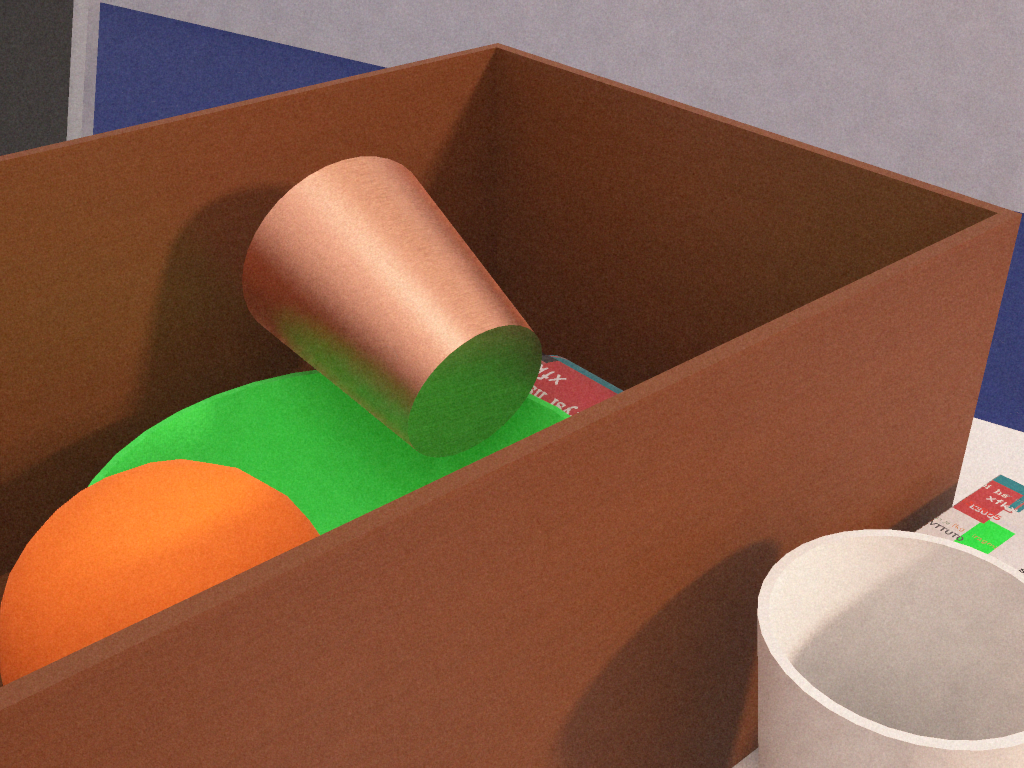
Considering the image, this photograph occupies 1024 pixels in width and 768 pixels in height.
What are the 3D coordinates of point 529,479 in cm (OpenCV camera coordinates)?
(0.4, 2.1, 27.2)

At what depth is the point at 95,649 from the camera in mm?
214

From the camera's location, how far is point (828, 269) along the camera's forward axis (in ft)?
1.46

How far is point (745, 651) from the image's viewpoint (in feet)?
1.25

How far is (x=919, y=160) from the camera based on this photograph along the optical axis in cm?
261.1

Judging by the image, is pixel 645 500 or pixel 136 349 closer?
pixel 645 500

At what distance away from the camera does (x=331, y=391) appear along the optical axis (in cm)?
49.5

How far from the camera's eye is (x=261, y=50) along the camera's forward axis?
354.5 centimetres

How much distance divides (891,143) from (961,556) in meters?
2.47

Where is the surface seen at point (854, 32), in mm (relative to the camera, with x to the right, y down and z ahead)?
(732, -751, 2578)

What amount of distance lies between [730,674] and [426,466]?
16.7 centimetres

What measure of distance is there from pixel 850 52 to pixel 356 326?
2413mm

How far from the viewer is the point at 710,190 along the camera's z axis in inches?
18.78

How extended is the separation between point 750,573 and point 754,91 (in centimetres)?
256.5

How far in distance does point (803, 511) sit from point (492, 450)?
6.08 inches

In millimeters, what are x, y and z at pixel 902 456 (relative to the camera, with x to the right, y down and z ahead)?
(129, 24, 399)

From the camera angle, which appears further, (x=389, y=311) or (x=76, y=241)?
(x=76, y=241)

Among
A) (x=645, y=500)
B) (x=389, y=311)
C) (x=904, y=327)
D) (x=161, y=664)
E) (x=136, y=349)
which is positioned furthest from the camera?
(x=136, y=349)

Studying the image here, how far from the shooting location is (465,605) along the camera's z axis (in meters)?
0.28

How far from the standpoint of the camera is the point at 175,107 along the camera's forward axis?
3092 mm

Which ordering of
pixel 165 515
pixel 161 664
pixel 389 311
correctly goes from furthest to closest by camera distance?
pixel 389 311, pixel 165 515, pixel 161 664

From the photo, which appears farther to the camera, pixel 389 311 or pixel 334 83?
pixel 334 83

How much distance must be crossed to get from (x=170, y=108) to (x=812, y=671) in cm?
299.9
